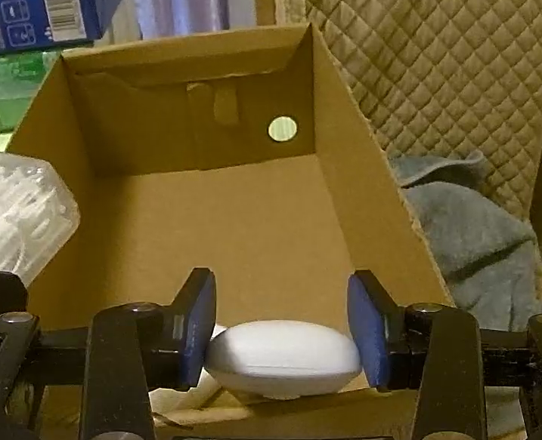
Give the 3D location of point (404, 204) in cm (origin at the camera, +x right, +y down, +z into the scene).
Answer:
(6.0, -0.6, 25.4)

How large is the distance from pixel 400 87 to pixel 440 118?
0.08m

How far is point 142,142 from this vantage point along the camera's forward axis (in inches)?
19.10

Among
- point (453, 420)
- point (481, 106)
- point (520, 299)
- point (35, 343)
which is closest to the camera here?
point (453, 420)

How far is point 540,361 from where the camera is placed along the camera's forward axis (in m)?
0.08

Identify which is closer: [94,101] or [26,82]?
[94,101]

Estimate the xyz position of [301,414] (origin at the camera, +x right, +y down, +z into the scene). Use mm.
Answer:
(9, 59, 162)

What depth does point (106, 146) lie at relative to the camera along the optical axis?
0.48 metres

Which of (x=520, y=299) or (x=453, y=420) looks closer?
(x=453, y=420)

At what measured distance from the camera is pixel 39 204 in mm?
189

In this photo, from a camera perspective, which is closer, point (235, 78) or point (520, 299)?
point (235, 78)

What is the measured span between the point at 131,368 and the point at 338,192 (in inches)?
14.28

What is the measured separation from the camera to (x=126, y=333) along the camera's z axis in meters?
0.09

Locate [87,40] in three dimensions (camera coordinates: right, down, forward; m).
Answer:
(-0.183, -0.174, 0.520)

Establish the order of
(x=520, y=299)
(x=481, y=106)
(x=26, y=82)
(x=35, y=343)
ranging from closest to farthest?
(x=35, y=343)
(x=26, y=82)
(x=520, y=299)
(x=481, y=106)

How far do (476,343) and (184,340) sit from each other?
5.1 centimetres

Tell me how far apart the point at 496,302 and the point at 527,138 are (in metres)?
0.28

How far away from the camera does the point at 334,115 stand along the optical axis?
40.2 centimetres

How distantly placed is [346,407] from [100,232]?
0.33m

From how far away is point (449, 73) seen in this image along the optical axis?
0.74 m

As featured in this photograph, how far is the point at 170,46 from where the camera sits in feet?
1.41

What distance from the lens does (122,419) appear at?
6.6cm

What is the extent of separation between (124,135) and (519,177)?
640 mm
